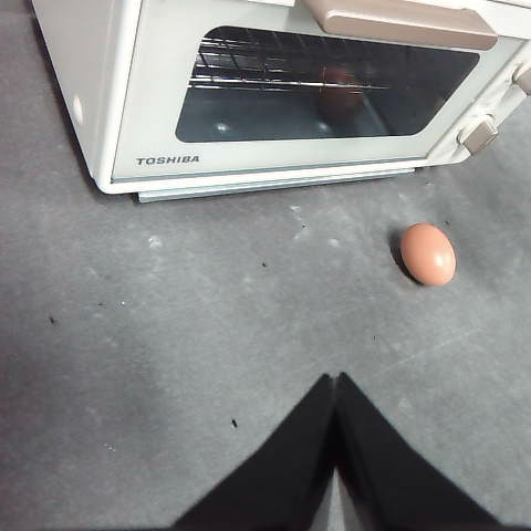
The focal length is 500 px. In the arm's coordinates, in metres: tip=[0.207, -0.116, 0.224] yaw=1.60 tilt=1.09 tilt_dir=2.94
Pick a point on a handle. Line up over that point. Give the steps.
Handle: pixel (402, 21)
Going straight down, the gripper lands: below the picture
Error right in the picture ≈ 0.037 m
Error up in the picture ≈ 0.212 m
Picture right, in the arm's axes = (cos(yaw), sin(yaw)) = (cos(1.60), sin(1.60)) = (-0.029, 1.000)
Picture up, in the arm's axes = (-sin(yaw), cos(yaw)) = (-1.000, -0.029)
Move = error right × picture right + error up × picture up = 0.037 × (-0.029, 1.000) + 0.212 × (-1.000, -0.029) = (-0.213, 0.031) m
Target = tip + move = (0.207, -0.116) + (-0.213, 0.031) = (-0.006, -0.085) m
Distance to move = √((-0.213)² + 0.031²) = 0.215 m
Lined up before moving (within 0.02 m)? 0.215 ≥ 0.02, so no
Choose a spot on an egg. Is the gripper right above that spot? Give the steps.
Egg: pixel (427, 248)
Going straight down, the gripper lands: below the picture
Error right in the picture ≈ 0.156 m
Error up in the picture ≈ 0.230 m
Picture right, in the arm's axes = (cos(yaw), sin(yaw)) = (cos(1.60), sin(1.60)) = (-0.029, 1.000)
Picture up, in the arm's axes = (-sin(yaw), cos(yaw)) = (-1.000, -0.029)
Move = error right × picture right + error up × picture up = 0.156 × (-0.029, 1.000) + 0.230 × (-1.000, -0.029) = (-0.235, 0.149) m
Target = tip + move = (0.207, -0.116) + (-0.235, 0.149) = (-0.028, 0.033) m
Distance to move = √((-0.235)² + 0.149²) = 0.278 m
Lined up (within 0.02 m)? 0.278 ≥ 0.02, so no
